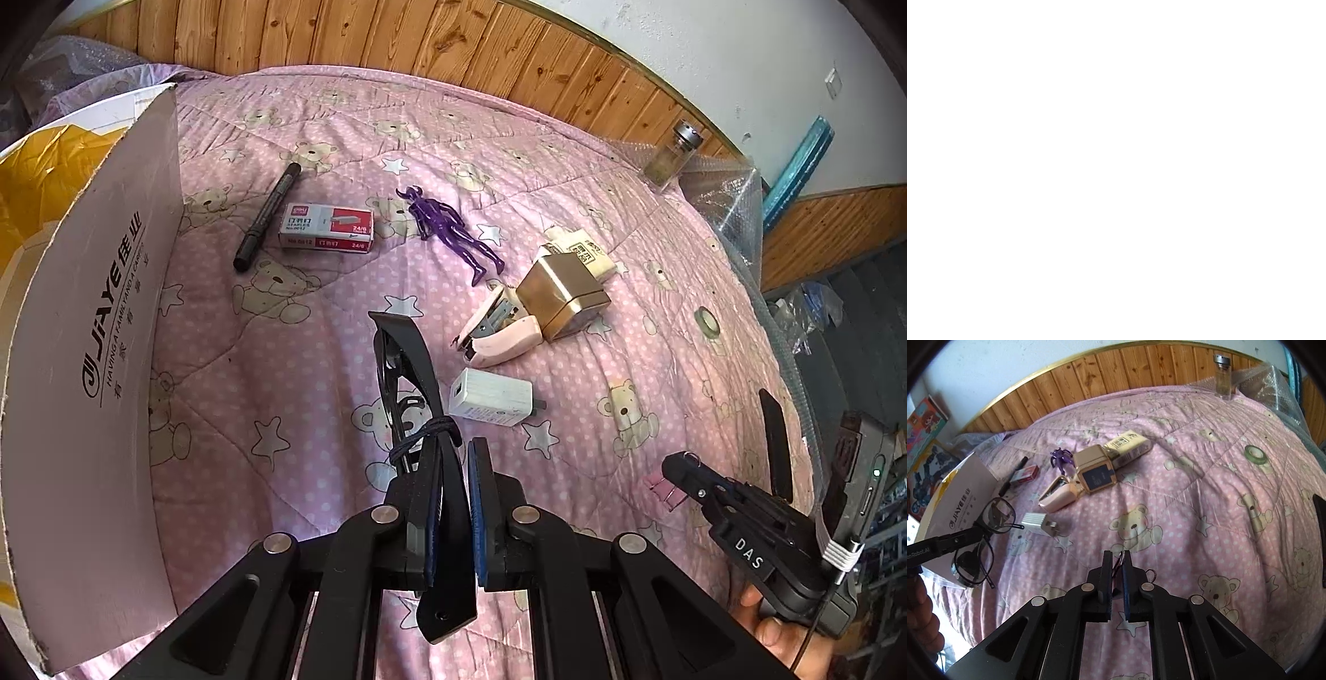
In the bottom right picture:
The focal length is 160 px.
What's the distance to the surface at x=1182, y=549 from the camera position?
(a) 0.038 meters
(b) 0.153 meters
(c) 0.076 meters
(b) 0.153 meters

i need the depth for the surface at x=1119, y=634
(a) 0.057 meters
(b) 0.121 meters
(b) 0.121 meters

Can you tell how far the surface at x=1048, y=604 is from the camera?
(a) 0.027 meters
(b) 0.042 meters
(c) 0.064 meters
(c) 0.064 meters

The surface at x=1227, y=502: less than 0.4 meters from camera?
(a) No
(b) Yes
(b) Yes

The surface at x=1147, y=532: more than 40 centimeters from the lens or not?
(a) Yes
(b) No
(b) No

